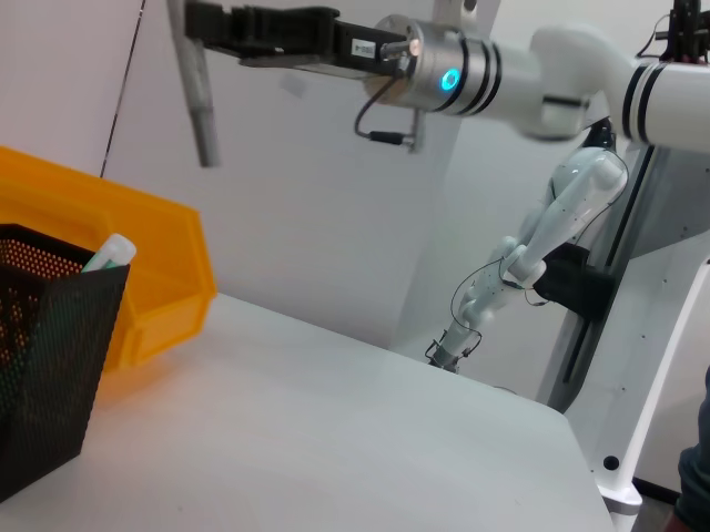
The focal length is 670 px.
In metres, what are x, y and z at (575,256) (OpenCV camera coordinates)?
(0.643, -0.035, 1.921)

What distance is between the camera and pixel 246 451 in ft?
1.404

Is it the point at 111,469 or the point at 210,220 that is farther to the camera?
the point at 210,220

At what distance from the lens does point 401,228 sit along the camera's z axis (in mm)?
793

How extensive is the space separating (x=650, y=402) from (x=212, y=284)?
1669mm

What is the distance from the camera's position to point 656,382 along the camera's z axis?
1859mm

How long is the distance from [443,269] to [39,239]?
2182 mm

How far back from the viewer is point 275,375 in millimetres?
579

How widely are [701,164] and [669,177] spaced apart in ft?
0.268

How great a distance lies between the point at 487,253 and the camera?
2.462m

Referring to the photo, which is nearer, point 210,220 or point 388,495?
point 388,495

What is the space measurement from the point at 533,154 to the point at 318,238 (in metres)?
1.779

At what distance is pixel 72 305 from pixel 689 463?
47.87 inches

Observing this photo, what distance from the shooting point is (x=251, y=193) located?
0.809 meters

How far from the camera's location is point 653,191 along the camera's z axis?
1.839 meters

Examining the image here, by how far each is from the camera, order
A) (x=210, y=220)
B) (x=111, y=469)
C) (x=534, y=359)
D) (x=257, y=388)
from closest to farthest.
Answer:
(x=111, y=469) < (x=257, y=388) < (x=210, y=220) < (x=534, y=359)

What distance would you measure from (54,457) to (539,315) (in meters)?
2.311

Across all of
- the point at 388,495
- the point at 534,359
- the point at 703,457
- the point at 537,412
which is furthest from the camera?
the point at 534,359

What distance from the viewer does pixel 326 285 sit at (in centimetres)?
80.9

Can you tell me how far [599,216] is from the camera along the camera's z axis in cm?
193.9

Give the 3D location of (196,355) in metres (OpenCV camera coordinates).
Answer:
(-0.127, 0.073, 0.571)

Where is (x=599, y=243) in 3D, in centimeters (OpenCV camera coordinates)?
(71.2, -7.3, 192.6)

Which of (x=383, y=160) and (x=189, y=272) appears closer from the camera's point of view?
(x=189, y=272)
